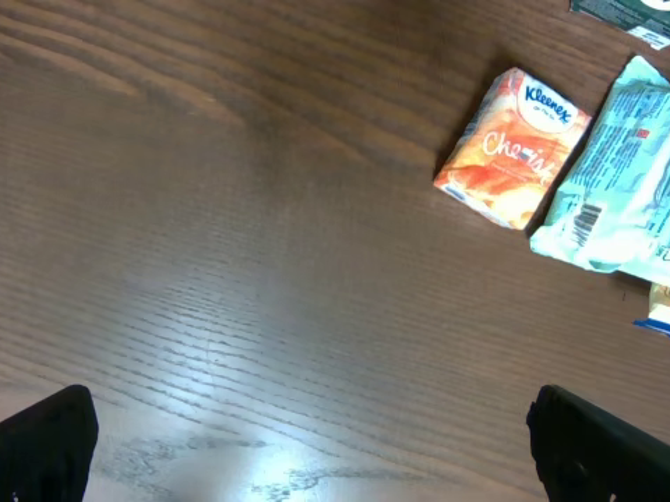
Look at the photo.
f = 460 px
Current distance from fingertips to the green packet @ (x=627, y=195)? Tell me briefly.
Estimated at 233 millimeters.
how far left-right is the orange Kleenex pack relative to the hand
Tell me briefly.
Roughly 116 millimeters to the right.
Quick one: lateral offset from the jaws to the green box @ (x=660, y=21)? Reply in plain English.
196 millimeters to the right to line up with the green box.
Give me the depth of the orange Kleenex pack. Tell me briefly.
239 millimeters.
